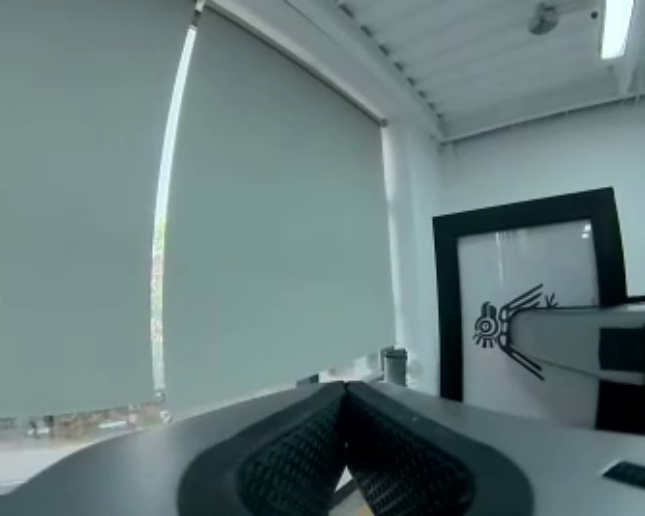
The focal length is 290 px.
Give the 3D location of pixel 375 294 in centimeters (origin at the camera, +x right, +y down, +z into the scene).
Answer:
(39.2, 27.5, 213.5)

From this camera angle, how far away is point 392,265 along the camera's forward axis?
237.8cm

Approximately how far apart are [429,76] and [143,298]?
274.6 cm

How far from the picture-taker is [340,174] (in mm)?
1945

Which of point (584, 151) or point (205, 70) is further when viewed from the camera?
point (584, 151)

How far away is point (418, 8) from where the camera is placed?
1554 mm

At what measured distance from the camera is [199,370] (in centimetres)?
111.6

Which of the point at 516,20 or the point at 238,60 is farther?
the point at 516,20

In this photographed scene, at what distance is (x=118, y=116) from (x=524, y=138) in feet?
11.58

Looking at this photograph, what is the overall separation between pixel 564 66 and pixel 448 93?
1.16 m

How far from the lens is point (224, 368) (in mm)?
1201

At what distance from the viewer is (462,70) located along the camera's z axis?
2.15 metres

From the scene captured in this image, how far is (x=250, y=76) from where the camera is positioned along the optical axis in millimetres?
1402

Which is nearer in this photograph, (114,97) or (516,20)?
(114,97)

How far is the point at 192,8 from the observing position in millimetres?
1130

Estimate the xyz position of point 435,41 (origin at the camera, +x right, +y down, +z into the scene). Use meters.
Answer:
(0.872, -1.700, 1.852)

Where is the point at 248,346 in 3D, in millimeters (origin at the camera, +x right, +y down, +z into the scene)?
(-342, 408, 1301)

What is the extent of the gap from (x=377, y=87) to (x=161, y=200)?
1.92m

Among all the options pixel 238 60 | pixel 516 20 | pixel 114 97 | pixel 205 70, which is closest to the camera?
pixel 114 97

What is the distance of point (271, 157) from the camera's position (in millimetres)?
1494

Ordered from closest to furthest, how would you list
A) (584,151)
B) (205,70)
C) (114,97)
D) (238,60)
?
(114,97) < (205,70) < (238,60) < (584,151)

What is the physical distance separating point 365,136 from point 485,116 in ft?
5.33

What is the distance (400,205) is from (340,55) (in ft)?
4.23
